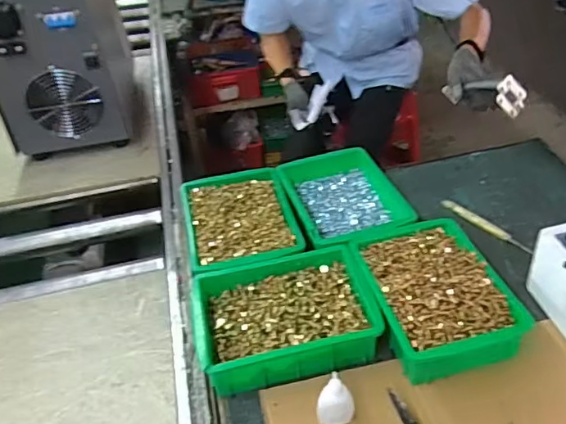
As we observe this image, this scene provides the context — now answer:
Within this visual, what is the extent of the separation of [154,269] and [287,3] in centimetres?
93.5

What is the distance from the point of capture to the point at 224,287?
0.83 m

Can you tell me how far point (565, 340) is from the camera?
0.73 m

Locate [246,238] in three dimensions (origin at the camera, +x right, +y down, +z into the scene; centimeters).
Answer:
(-6.0, 4.5, 89.8)

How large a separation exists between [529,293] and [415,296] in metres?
0.22

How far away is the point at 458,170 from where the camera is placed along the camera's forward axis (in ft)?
3.68

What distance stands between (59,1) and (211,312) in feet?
2.35

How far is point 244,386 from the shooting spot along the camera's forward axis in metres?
0.71

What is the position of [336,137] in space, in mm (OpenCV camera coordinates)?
(185, -259, 1821)

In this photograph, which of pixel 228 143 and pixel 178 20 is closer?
pixel 178 20

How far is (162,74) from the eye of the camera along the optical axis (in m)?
1.67

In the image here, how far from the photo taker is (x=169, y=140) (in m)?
1.34

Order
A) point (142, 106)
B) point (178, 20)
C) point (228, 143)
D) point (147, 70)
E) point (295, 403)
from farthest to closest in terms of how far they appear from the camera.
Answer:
1. point (228, 143)
2. point (178, 20)
3. point (147, 70)
4. point (142, 106)
5. point (295, 403)

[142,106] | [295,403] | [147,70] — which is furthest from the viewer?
[147,70]

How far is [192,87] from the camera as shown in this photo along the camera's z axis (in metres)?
2.38

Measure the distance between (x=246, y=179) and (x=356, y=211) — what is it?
0.721 ft

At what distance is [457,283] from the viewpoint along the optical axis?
0.74 m

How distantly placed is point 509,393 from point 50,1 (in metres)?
1.08

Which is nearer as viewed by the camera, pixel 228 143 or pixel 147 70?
pixel 147 70

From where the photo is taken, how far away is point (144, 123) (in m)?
1.42

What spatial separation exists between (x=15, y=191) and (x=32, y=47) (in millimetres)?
322

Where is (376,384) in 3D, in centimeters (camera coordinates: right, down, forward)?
(12.6, 23.2, 70.7)
